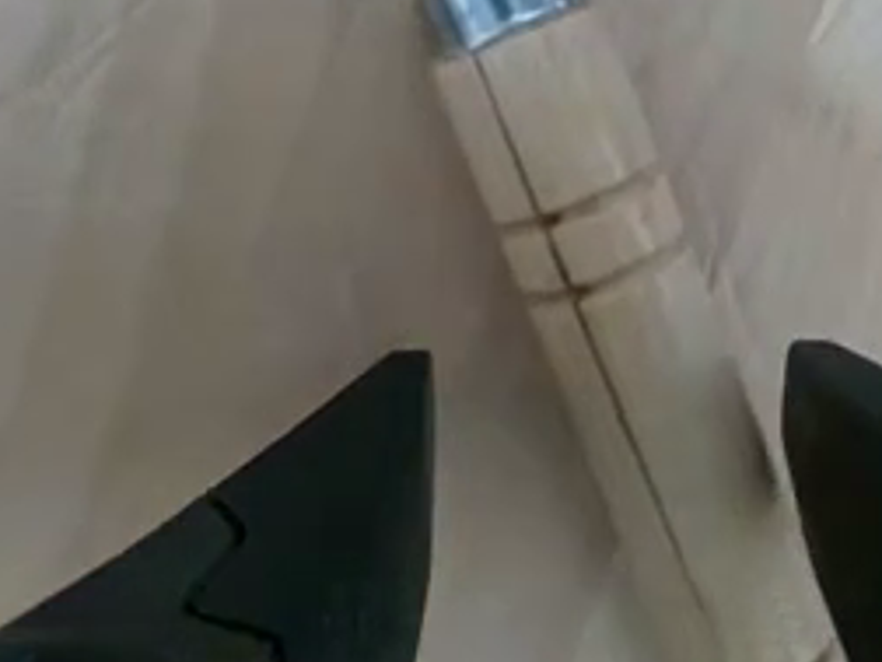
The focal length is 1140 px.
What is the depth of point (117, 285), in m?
0.105
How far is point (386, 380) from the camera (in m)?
0.096
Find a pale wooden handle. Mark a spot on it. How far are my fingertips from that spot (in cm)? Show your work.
Where the fingertips would meet: at (601, 384), depth ≈ 11.0 cm
Pale wooden handle: at (544, 106), depth ≈ 10.0 cm
Forward = object depth − fingertip depth = 10.0 − 11.0 = -1.0 cm
Right of the fingertips ≈ -0.6 cm
Down from the fingertips ≈ -2.6 cm
Total distance = √(forward² + right² + down²) = √((-1.0)² + (-0.6)² + (-2.6)²) = 2.8 cm
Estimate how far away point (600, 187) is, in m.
0.101
